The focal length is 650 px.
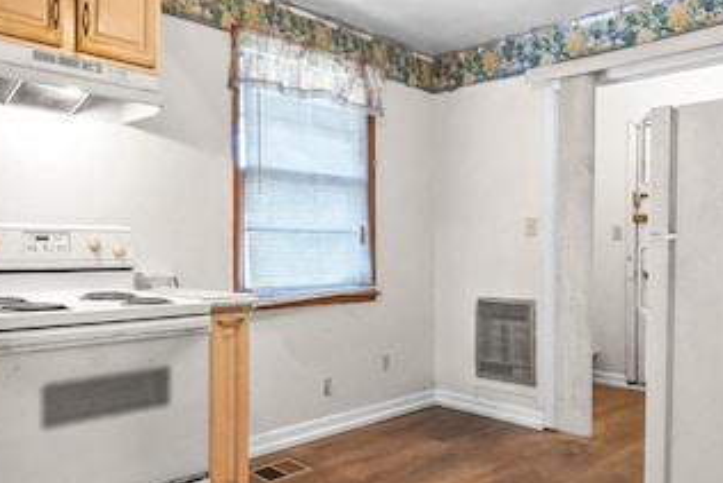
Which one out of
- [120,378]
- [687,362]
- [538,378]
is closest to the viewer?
[120,378]

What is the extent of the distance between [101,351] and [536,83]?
3.17 m

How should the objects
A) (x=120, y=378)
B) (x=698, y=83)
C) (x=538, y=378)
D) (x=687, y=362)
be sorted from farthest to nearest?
(x=698, y=83), (x=538, y=378), (x=687, y=362), (x=120, y=378)

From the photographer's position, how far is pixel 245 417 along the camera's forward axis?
2551 mm

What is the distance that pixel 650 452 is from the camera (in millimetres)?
2745

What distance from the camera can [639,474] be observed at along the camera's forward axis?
11.3 ft

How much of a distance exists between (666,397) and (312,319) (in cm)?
177

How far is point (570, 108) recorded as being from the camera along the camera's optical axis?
409 cm

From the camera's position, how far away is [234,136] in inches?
130

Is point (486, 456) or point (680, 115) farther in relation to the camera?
point (486, 456)

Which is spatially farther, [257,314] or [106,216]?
[257,314]

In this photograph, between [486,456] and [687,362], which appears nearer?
[687,362]

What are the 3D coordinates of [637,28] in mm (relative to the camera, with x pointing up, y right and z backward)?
(1161, 1460, -3862)

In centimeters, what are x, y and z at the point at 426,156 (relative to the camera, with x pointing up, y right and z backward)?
(58, 41, -462)

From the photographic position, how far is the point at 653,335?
274 centimetres

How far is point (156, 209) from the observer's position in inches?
114

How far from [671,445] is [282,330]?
1.83 metres

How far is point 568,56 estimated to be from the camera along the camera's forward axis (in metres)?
4.10

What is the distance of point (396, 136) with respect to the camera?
4.37 meters

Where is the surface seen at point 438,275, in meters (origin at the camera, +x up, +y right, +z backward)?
(-0.24, 0.49, -4.68)

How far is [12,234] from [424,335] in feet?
9.59

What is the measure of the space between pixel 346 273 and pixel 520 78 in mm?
1646

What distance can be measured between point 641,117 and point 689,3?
2.07m
